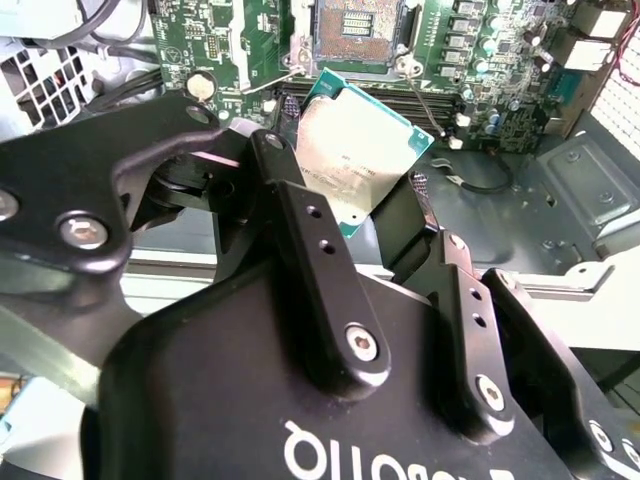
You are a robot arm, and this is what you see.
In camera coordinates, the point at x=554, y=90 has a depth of 0.293 meters.
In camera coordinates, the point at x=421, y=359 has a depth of 0.083 meters.
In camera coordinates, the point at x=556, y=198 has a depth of 0.258 meters.
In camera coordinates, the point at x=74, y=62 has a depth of 0.289 meters.
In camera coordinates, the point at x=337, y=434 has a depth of 0.061 meters.
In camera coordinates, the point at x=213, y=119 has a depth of 0.108 meters.
